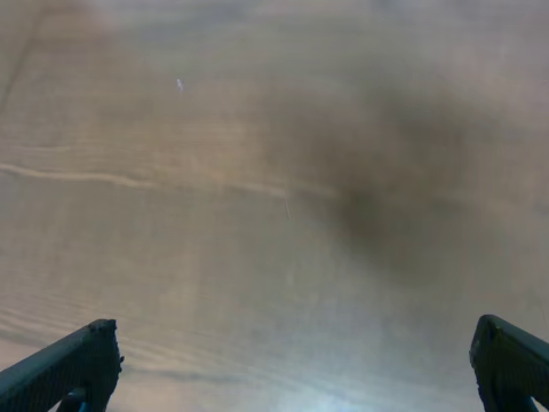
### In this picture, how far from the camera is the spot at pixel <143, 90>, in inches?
19.3 in.

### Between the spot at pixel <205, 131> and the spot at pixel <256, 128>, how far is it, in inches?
I get 2.5 in.

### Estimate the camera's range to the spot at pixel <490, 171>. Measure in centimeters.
Around 34.3 cm.

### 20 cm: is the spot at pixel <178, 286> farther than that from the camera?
Yes

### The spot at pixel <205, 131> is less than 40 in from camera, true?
Yes

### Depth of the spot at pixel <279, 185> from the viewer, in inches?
The depth is 15.5 in.

